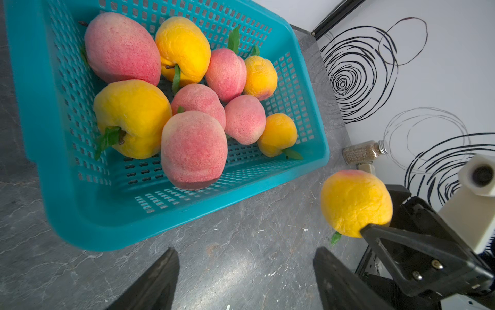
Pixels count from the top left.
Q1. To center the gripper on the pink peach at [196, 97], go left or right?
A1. From what I can see, left.

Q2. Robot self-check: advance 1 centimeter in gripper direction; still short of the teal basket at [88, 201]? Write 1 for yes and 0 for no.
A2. 1

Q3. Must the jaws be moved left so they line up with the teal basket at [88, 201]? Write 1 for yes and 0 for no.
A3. 1

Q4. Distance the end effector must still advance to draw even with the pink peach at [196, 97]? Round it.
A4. 7 inches ahead.

